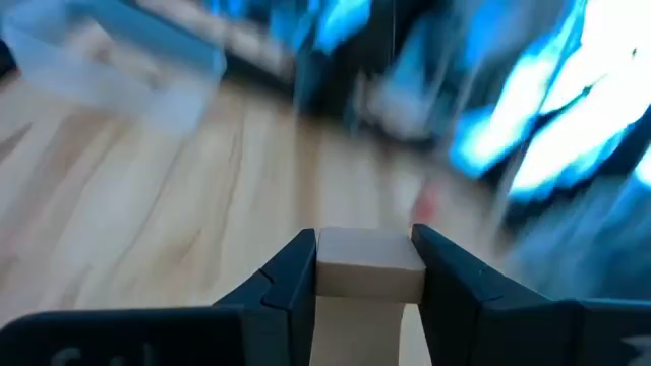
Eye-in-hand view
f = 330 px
open gripper how much for the wood block at (369, 263)? (in millimeters) Roughly is fine. Number only.
28
Work out how far the wood block at (369, 263) is from the camera's viewpoint. (in millimeters) Roughly is fine. Number only.
87
